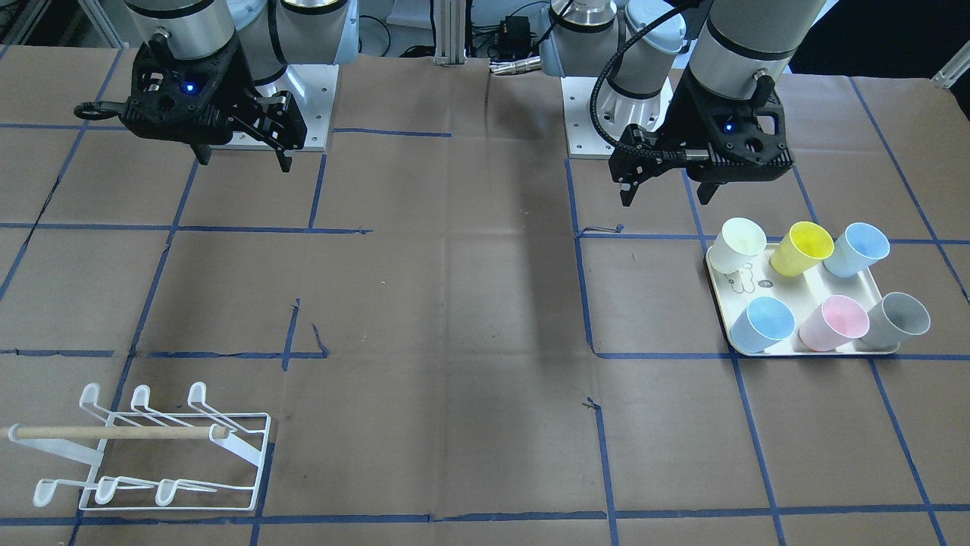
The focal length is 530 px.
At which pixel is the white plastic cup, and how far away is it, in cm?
(738, 240), 94.3 cm
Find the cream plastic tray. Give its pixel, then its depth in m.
(801, 291), 0.942 m
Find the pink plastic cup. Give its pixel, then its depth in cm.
(840, 320), 87.4 cm
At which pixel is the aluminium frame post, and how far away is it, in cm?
(449, 15), 109.0 cm
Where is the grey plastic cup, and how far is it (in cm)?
(899, 316), 87.9 cm
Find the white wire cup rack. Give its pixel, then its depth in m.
(197, 475), 0.748 m
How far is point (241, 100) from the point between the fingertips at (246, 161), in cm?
11.0
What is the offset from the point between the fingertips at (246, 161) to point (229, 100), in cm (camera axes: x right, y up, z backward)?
3.7, 3.1, 11.7
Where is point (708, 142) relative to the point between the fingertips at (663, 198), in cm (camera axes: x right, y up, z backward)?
0.1, 3.3, 12.3
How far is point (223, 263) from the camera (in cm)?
91.7
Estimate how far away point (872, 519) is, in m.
0.761
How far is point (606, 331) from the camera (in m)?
0.891
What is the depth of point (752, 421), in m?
0.827
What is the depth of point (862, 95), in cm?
121.6
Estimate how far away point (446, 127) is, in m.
1.101
